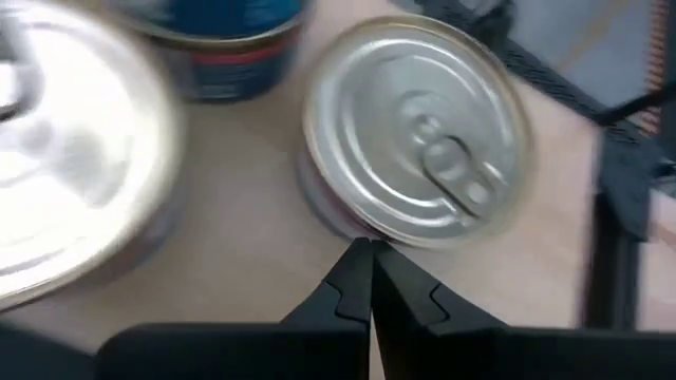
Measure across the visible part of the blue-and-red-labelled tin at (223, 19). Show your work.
True size ≈ 4.4 cm
Opposite edges: (133, 19), (290, 19)
Apparent size = 290 - 133 = 157 px
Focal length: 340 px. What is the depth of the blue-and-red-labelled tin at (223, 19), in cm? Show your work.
Depth = focal length · true size / apparent size = 340 · 4.4 / 157 = 9.5 cm
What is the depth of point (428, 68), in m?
0.116
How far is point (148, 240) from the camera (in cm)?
12.1
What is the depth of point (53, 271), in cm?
7.6
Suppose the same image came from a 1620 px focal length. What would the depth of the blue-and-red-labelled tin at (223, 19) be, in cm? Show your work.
Depth = focal length · true size / apparent size = 1620 · 4.4 / 157 = 45.4 cm
